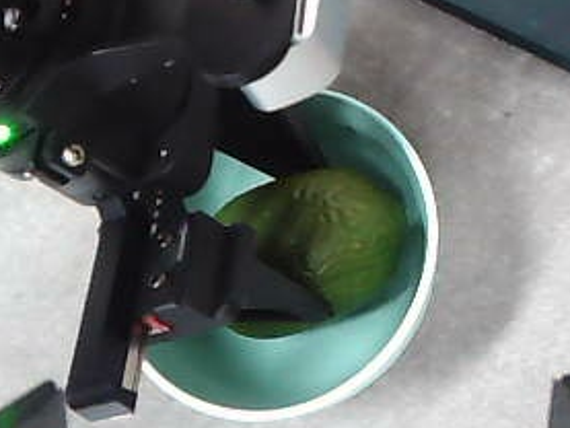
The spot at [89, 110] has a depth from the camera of 9.2 inches.
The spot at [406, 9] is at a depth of 15.6 inches.
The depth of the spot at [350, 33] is 15.8 inches.
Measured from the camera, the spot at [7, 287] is 16.3 inches away.
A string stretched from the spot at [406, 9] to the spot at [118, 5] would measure 7.8 inches.
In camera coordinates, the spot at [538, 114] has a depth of 14.2 inches.
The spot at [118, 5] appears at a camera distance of 8.8 inches.
